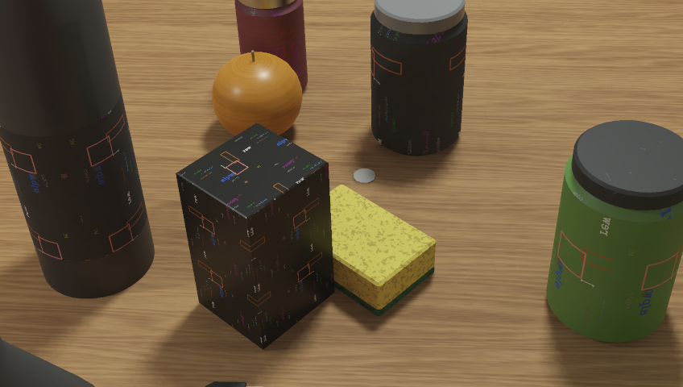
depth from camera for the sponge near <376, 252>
Looking through the camera, the sponge near <376, 252> is about 71.8 cm away.
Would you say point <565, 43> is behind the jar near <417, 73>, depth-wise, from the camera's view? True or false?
true
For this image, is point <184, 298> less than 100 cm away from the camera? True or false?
true
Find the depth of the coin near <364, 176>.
The range from the camera to the coin near <364, 176> is 83.7 cm.
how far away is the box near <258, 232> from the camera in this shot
From the viewpoint of this photo, the box near <258, 232> is 62.8 cm away.
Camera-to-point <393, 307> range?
From the look of it, point <393, 307> is 72.3 cm from the camera.
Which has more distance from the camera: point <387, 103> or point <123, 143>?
Between point <123, 143> and point <387, 103>, the more distant from the lens is point <387, 103>.
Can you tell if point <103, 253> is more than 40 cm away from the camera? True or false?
true
